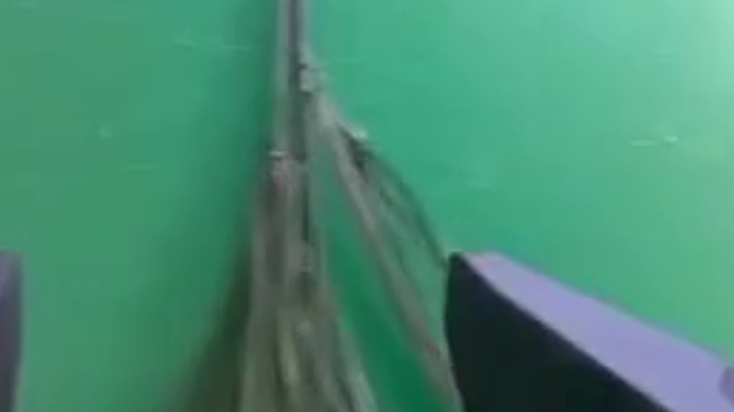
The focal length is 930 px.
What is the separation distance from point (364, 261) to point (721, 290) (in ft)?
0.283

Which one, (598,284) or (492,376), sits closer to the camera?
(492,376)

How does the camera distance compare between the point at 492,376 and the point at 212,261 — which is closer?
the point at 492,376

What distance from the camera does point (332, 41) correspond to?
24.5 cm

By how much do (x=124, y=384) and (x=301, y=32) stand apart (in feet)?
0.334

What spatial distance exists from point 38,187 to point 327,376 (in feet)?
0.256

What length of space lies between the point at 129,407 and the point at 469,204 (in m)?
0.095

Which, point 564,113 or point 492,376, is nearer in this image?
point 492,376

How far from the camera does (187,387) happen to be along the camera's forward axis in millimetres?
199

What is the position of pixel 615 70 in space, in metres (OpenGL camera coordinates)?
(0.064, 0.037, -0.265)

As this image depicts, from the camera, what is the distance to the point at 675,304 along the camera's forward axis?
23.9 cm

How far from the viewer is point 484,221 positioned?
0.770 ft

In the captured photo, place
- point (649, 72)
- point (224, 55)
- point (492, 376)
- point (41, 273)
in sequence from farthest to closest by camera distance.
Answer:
point (649, 72) > point (224, 55) > point (41, 273) > point (492, 376)

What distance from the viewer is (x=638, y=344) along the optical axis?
89mm

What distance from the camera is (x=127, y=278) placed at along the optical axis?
8.07 inches

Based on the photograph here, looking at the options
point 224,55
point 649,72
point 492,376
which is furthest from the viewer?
point 649,72

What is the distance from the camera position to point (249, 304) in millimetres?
210

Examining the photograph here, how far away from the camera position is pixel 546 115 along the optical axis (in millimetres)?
253

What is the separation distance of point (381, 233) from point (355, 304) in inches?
0.76

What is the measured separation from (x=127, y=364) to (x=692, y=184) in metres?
0.149

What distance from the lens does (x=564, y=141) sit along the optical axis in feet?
0.822

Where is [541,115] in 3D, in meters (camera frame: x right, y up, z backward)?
(0.043, 0.023, -0.252)

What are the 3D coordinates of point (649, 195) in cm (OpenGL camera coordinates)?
(6.8, 0.3, -25.0)
